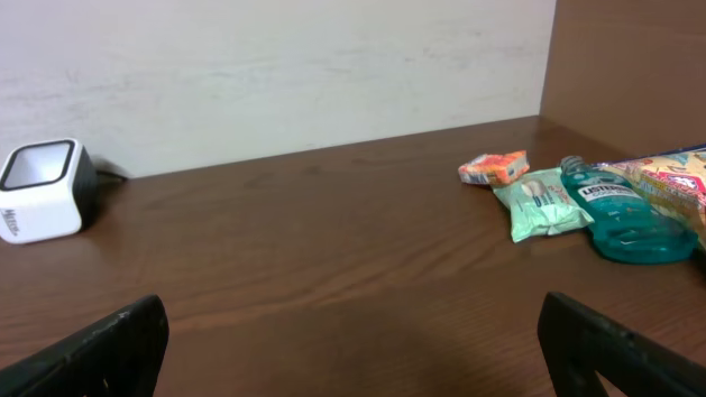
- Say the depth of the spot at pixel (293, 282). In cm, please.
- 34.2 cm, roughly.
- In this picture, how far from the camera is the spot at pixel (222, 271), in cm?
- It's 36.0 cm away.
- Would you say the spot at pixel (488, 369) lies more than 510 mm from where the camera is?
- no
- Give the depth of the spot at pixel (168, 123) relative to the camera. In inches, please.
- Roughly 21.0 in.
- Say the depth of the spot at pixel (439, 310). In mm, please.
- Somewhere near 303 mm.
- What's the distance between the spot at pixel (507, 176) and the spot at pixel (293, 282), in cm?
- 27.7 cm
